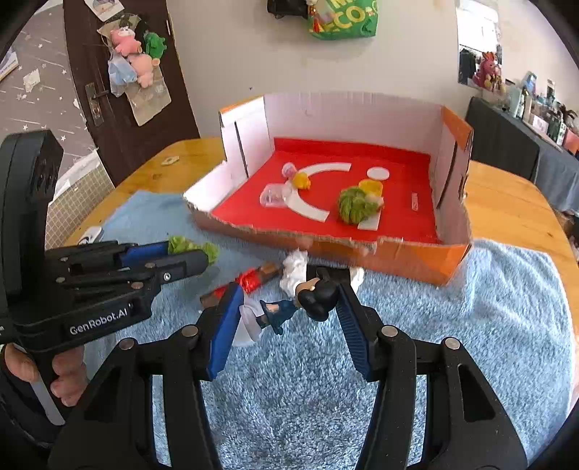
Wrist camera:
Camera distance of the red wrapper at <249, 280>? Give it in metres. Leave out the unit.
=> 0.184
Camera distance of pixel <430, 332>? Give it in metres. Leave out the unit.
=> 0.131
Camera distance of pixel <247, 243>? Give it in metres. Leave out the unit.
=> 0.231
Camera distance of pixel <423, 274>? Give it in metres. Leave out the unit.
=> 0.155
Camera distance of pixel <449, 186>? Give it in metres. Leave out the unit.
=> 0.196
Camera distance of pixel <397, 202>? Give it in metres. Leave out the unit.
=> 0.240
